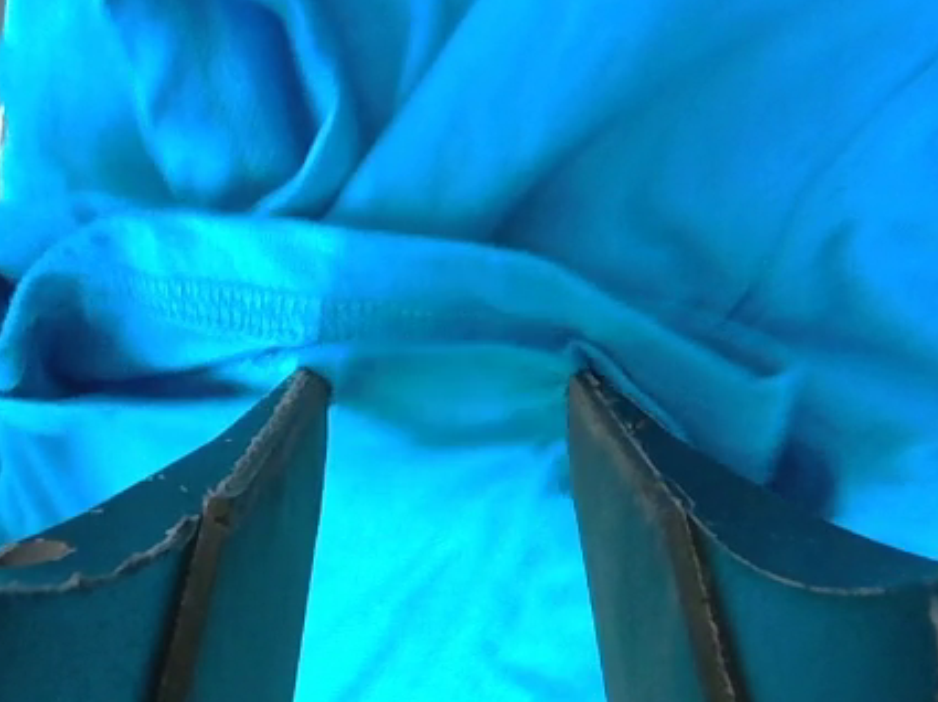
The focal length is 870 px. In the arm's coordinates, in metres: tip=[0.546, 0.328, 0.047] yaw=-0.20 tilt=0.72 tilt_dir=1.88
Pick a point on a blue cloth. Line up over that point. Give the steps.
Blue cloth: pixel (438, 76)
Where the gripper would land: (452, 384)
Gap right in the picture: about -0.002 m
Gap up in the picture: about 0.053 m
Picture right, in the arm's axes = (cos(yaw), sin(yaw)) = (cos(-0.20), sin(-0.20)) = (0.980, -0.199)
Picture up, in the arm's axes = (-sin(yaw), cos(yaw)) = (0.199, 0.980)
Move = gap right * picture right + gap up * picture up = -0.002 * (0.980, -0.199) + 0.053 * (0.199, 0.980) = (0.009, 0.052) m
New position = tip + move = (0.546, 0.328) + (0.009, 0.052) = (0.555, 0.380) m
Length of the move = sqrt(0.009^2 + 0.052^2) = 0.053 m
Lined up before the move (within 0.02 m)? 0.053 >= 0.02, so no
